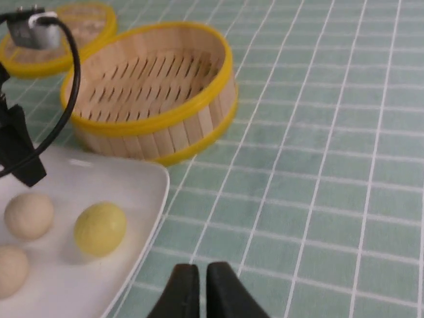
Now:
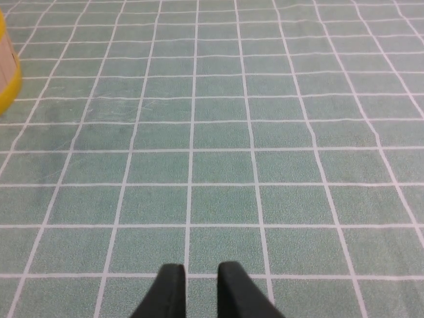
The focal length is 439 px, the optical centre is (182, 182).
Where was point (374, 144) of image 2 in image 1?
out of view
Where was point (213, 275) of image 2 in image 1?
[375, 296]
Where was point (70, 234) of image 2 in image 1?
[271, 241]
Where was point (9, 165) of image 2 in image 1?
[229, 178]
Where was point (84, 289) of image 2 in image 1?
[280, 285]
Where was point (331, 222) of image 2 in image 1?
out of view
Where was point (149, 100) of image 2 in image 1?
[338, 130]
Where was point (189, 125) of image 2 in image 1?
[371, 159]
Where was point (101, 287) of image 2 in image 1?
[291, 287]
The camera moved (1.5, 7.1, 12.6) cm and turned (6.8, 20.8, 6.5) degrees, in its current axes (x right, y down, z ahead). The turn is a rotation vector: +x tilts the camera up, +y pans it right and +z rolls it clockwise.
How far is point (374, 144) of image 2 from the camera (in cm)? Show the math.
In image 1: out of view, so can't triangulate
Estimated depth: about 34.6 cm
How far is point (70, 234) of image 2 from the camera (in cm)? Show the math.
In image 1: (271, 241)
Lens distortion: small
With the camera's turn undone = (271, 241) rotated by (-6.8, -20.8, -6.5) degrees = (119, 293)
Shift in y = 293 - 234 = 59 px
Pixels from centre = 293 - 182 = 111 px
Depth = (focal length * move down - pixels from centre * move ahead) / shift = (439 * 7.1 - 111 * 12.6) / 59 = (3116.9 - 1398.6) / 59 = 1718.3 / 59 = 29.1 cm
